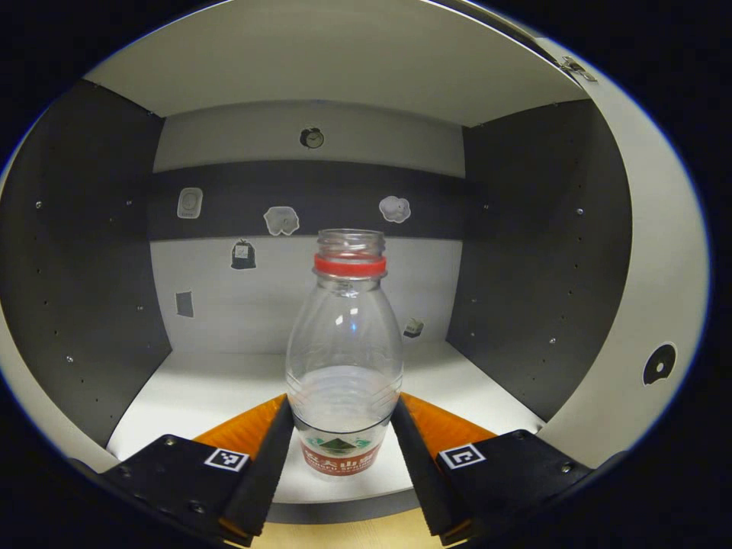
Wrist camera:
Query: Is the distance from the camera to point (374, 381) smaller than the distance from the camera to point (261, 246)?
Result: yes
Query: Let me know the depth of point (264, 182). Round it.
Result: The camera is separated from point (264, 182) by 11 inches.
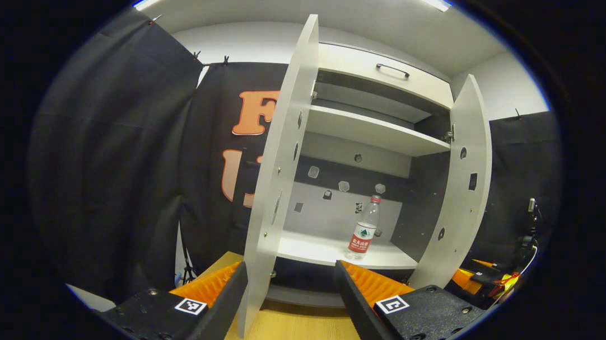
Query: Is the distance from the camera to point (280, 167) smaller than the distance from the camera to point (369, 85)?
Result: yes
Query: Let me know the depth of point (181, 62). Round it.
Result: The camera is separated from point (181, 62) by 27 inches.
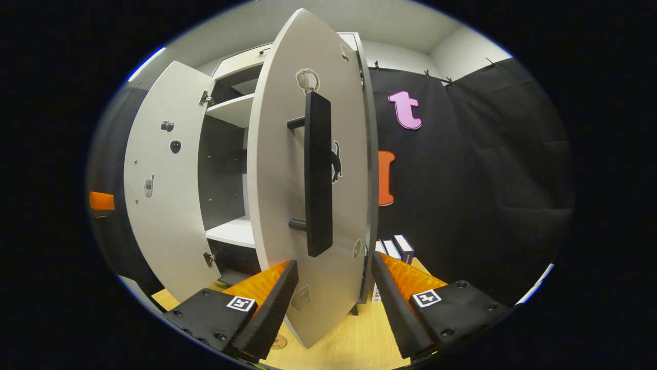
Query: Is the distance from the camera to point (225, 136) smaller than the distance from the camera to point (264, 261)?
Result: no
Query: Let me know the depth of point (431, 198). Round it.
Result: The camera is separated from point (431, 198) by 33 inches.
